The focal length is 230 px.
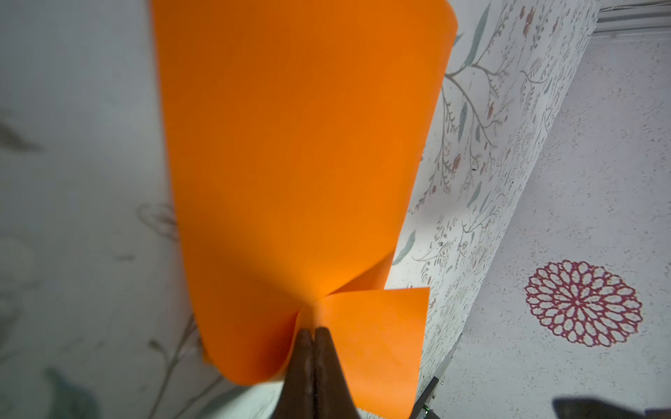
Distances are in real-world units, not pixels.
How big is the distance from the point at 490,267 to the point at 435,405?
45.4 cm

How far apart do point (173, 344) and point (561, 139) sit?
789 mm

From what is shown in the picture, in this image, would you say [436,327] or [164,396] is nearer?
[164,396]

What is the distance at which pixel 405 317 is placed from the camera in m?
0.106

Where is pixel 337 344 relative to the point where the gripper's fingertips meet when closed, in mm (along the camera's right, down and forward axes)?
(11, 7, 11)

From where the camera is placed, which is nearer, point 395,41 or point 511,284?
point 395,41

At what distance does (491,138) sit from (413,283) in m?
0.135

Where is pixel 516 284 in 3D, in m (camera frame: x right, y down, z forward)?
(0.518, 0.186, 0.600)

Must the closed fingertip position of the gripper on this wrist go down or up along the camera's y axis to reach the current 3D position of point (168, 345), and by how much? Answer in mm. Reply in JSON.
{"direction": "up", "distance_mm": 19}

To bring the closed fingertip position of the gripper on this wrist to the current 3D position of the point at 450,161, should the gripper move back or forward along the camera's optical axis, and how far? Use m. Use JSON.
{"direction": "forward", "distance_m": 0.055}

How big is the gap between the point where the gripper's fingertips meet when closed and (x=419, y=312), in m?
0.050

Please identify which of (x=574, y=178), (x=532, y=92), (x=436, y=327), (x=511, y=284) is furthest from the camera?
(x=511, y=284)

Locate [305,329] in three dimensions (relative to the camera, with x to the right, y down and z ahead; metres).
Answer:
(-0.004, 0.044, 0.089)

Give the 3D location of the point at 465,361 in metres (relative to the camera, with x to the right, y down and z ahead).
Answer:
(0.437, 0.419, 0.677)

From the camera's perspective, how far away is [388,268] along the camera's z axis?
13.1cm

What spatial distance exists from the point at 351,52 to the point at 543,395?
2.910 feet

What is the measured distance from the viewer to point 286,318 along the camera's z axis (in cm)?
8.3

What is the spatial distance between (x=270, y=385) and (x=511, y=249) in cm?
73.4

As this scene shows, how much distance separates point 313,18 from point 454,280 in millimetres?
325

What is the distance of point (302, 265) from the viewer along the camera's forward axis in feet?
0.263

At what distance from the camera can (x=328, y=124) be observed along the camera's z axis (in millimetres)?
69

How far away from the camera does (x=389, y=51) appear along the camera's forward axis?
0.077m

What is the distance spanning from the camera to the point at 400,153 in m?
0.102

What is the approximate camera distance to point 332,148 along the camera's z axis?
0.073 metres

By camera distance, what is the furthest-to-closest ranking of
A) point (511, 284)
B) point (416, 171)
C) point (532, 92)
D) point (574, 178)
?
point (511, 284) → point (574, 178) → point (532, 92) → point (416, 171)

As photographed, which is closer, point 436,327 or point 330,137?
point 330,137

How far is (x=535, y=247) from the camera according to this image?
0.574 metres
